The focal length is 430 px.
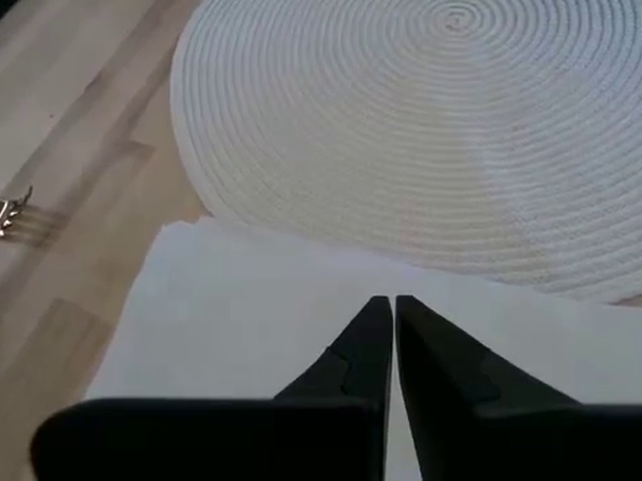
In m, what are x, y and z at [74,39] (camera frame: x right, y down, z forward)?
(-0.196, -0.160, 0.353)

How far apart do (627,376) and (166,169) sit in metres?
0.26

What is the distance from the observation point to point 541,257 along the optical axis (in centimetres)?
19.1

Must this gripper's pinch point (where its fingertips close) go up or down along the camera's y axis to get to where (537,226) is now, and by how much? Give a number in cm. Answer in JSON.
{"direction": "up", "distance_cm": 2.7}

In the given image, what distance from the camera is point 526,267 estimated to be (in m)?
0.19

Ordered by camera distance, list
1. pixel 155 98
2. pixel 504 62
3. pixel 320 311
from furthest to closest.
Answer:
pixel 155 98 → pixel 504 62 → pixel 320 311

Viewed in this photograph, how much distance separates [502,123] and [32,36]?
378mm

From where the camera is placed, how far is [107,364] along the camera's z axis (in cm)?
21.6

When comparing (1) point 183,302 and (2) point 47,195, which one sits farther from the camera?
(2) point 47,195

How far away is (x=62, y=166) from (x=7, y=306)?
0.312 feet

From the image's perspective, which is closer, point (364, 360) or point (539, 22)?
point (364, 360)

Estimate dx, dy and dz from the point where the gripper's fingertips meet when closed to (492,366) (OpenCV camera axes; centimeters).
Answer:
(1.2, 0.0, -4.1)

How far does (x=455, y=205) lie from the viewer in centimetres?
21.1

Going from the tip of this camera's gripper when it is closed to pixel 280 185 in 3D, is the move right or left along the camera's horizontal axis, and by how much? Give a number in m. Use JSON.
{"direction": "left", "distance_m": 0.038}

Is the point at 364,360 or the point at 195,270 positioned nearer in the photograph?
the point at 364,360

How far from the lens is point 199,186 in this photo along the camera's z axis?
10.04 inches

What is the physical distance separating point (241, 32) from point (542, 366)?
28.4cm

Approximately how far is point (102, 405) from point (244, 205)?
0.21 meters

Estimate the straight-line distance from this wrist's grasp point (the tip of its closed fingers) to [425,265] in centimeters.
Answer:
9.8

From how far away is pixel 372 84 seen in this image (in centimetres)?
25.6

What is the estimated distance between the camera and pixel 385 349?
7.9 centimetres

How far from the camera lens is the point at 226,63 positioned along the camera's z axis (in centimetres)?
29.8

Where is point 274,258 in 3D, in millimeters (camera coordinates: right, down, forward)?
(-23, 9, 220)

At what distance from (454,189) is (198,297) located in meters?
0.14

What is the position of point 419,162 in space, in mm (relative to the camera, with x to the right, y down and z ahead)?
(52, -41, 225)

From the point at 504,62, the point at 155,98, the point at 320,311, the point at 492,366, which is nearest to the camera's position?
the point at 492,366

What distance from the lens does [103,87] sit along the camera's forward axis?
317 mm
